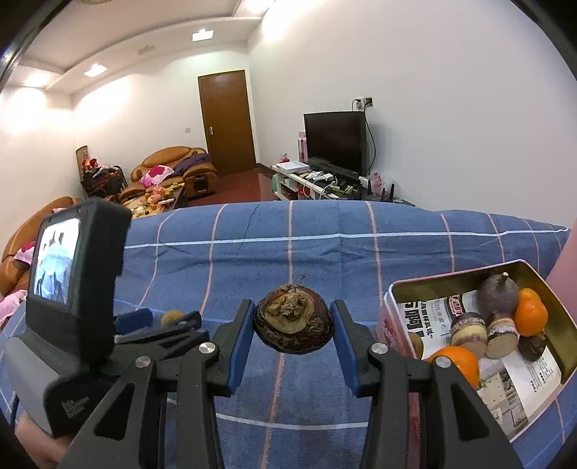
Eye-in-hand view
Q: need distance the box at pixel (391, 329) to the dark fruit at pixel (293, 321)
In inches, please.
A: They're about 3.2 in apart.
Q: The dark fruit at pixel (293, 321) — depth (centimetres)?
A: Looks like 10.1 cm.
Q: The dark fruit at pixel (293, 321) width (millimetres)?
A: Maybe 37 mm.
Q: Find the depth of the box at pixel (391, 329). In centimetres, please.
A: It's about 13.6 cm away.
